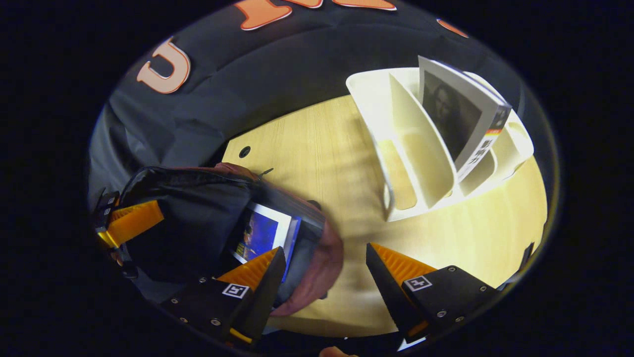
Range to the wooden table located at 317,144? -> 41.0 centimetres
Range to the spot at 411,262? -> 9.1 centimetres
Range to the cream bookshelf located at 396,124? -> 30.0 centimetres
